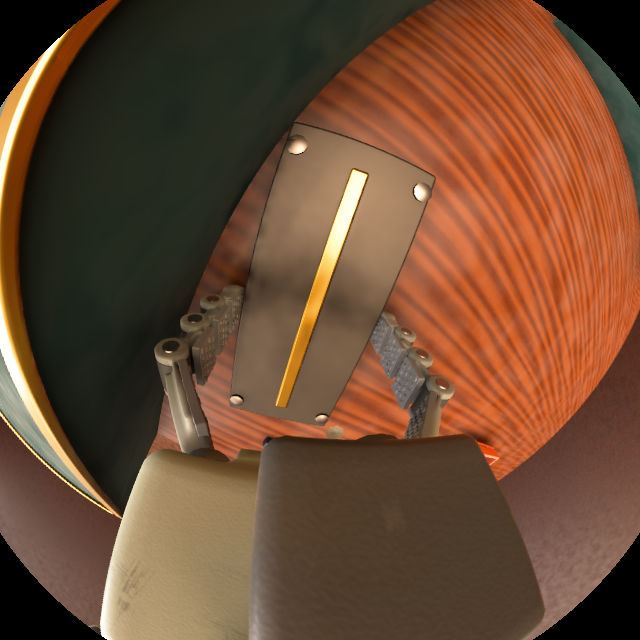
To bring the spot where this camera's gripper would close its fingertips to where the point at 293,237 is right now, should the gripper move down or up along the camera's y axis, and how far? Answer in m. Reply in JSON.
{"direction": "up", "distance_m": 0.047}

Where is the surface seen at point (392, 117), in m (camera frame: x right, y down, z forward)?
(0.045, -0.126, 0.100)

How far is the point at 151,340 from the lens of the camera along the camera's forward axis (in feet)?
0.331

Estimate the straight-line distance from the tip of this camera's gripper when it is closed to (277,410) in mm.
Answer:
93

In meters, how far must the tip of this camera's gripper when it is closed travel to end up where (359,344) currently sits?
0.040

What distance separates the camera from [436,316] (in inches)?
6.52

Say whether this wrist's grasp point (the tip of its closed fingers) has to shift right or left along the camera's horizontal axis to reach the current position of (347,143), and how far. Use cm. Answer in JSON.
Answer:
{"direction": "right", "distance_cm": 2.2}

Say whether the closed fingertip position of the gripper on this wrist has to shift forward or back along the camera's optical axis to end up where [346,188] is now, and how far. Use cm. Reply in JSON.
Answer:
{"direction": "back", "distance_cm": 3.7}

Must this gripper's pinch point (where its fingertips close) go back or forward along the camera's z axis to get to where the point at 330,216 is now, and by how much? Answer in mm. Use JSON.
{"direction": "back", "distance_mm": 29}

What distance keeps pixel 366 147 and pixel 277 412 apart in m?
0.207

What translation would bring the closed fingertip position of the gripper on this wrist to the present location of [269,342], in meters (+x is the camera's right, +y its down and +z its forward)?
(-0.028, 0.015, 0.007)

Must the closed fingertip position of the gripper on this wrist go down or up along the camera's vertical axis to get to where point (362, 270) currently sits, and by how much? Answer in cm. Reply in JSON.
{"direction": "up", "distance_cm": 3.0}

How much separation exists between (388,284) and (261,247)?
0.264 feet

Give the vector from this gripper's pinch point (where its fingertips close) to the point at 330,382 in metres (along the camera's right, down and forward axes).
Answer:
(0.015, 0.048, 0.026)

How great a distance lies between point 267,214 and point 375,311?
0.090m

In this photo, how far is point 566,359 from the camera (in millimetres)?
212

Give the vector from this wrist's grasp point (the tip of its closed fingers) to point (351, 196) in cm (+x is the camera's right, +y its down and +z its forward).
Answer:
(2.4, -6.8, -3.5)

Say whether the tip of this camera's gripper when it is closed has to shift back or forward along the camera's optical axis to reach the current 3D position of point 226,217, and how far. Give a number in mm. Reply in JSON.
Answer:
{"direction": "back", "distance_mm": 31}

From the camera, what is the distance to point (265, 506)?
0.62 inches

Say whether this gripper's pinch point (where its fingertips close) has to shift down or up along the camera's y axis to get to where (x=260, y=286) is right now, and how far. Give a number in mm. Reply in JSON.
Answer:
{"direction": "up", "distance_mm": 21}
